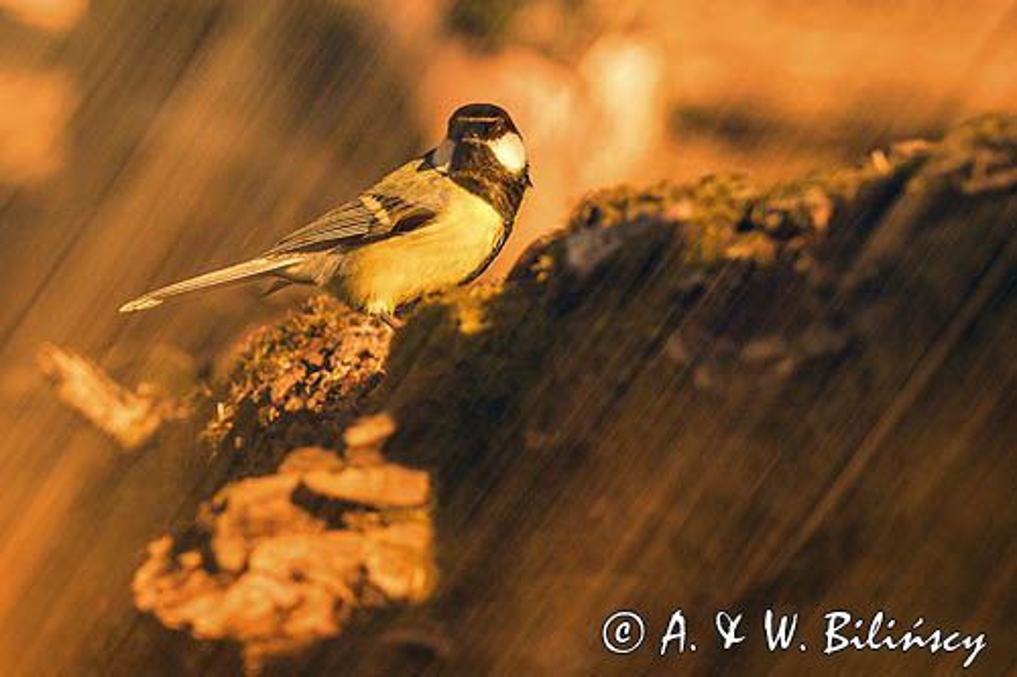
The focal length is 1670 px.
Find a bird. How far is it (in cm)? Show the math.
Position in the image: (401, 226)
Edge pixels: (121, 312), (527, 165)
Apparent span = √((527 - 121)² + (312 - 165)²) = 432 px
Physical span ≈ 12.5 cm
Depth = focal length · physical span / apparent span = 1670 · 12.5 / 432 = 48.3 cm
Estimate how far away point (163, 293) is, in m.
0.440
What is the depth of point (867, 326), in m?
0.335
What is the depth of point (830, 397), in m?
0.334
